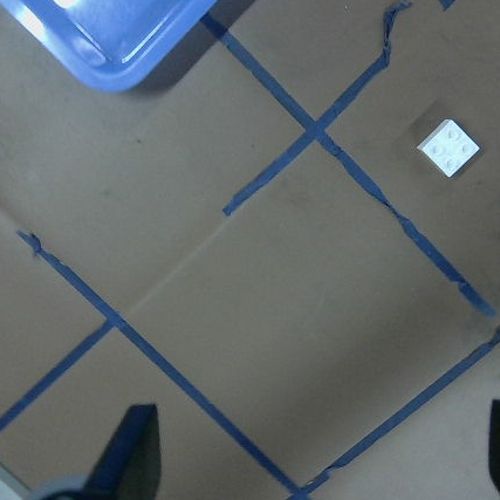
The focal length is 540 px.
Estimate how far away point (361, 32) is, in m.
0.423
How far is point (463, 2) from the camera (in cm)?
41.6
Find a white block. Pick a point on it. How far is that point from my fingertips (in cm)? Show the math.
Where the fingertips would meet: pixel (321, 415), depth ≈ 16.0 cm
White block: pixel (449, 148), depth ≈ 41.8 cm
Ahead = object depth - fingertip depth = 41.8 - 16.0 = 25.8 cm
Right of the fingertips ≈ 11.7 cm
Down from the fingertips ≈ -11.2 cm
Total distance = √(ahead² + right² + down²) = √(25.8² + 11.7² + (-11.2)²) = 30.5 cm
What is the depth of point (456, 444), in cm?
49.1
